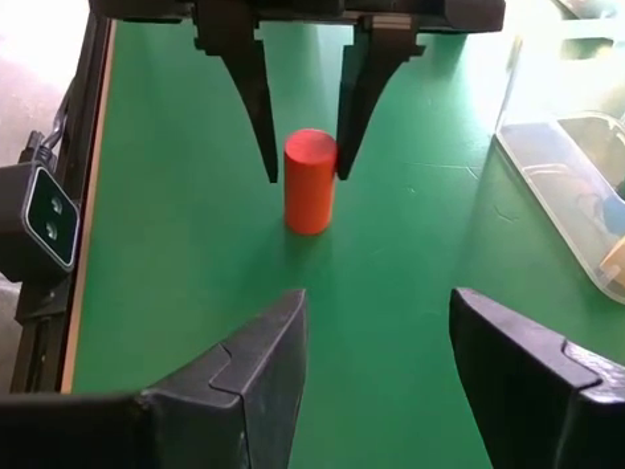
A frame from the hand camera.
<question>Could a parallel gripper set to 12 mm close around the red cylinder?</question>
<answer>No</answer>
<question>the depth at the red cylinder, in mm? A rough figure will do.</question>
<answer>~230 mm</answer>
